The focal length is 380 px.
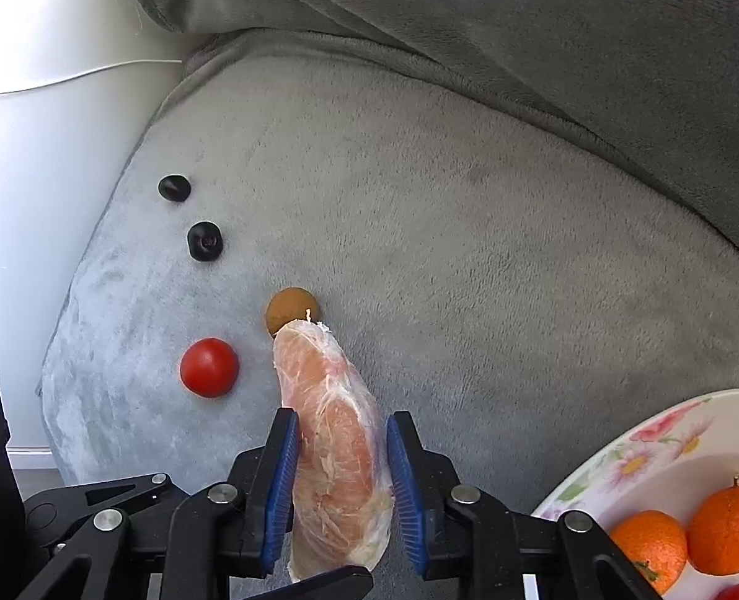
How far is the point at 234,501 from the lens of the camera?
70mm

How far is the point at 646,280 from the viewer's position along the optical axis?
0.412 ft

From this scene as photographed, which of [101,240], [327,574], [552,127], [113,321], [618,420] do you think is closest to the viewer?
[327,574]

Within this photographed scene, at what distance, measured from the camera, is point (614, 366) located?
4.93 inches

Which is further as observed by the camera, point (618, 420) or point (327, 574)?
point (618, 420)

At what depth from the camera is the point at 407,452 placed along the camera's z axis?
9.4 cm

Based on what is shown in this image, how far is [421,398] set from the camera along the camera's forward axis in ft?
0.51

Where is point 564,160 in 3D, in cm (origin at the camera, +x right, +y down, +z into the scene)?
(8.9, -6.4, 14.9)

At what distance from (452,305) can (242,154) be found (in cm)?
17.1

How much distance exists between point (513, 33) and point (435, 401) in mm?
151

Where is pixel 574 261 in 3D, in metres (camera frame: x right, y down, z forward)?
(0.084, -0.017, 0.141)

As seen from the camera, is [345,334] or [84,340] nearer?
[345,334]

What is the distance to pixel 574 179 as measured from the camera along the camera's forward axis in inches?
5.73

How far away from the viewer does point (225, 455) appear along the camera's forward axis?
7.36 inches

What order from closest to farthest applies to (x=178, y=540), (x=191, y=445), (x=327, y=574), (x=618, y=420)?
(x=178, y=540), (x=327, y=574), (x=618, y=420), (x=191, y=445)

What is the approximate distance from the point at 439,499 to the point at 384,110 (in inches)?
7.48

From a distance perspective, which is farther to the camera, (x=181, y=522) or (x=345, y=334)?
(x=345, y=334)

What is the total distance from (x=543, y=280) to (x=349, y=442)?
0.10 m

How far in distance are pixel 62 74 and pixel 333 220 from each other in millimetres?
296

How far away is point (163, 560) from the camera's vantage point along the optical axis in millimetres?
57

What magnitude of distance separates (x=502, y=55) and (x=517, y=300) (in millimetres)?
105

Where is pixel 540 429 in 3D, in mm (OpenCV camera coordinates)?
(68, 49, 132)

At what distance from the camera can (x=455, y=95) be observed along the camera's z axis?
0.18 meters
